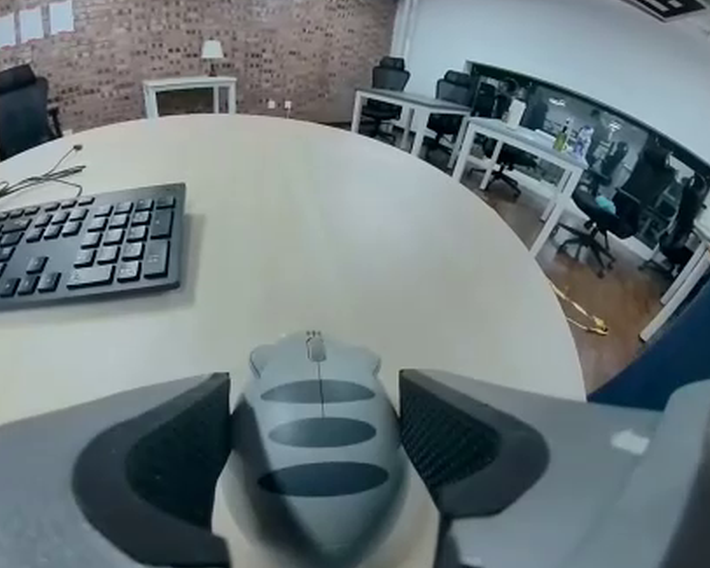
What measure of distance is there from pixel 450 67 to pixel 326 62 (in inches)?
71.56

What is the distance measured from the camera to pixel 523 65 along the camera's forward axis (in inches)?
97.56

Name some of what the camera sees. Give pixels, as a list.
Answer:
- mouse [315,457]

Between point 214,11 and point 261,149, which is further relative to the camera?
point 214,11

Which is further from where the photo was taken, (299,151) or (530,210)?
(530,210)

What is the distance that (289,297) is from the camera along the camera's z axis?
0.176 m

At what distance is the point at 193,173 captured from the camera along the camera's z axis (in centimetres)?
28.5

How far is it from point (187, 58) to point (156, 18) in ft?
1.723

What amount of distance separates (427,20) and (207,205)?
473.5 centimetres

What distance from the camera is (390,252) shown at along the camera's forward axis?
0.782 ft

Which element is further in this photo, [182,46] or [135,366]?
[182,46]

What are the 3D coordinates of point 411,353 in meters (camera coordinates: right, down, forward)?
(0.036, 0.044, 0.166)

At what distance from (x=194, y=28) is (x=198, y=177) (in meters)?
2.993

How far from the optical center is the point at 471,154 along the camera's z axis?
3.424 meters

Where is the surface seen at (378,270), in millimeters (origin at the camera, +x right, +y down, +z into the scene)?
(19, -11, 217)

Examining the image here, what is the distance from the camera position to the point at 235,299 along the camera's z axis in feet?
0.537

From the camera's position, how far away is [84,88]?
121.4cm

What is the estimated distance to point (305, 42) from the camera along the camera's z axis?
8.014 feet
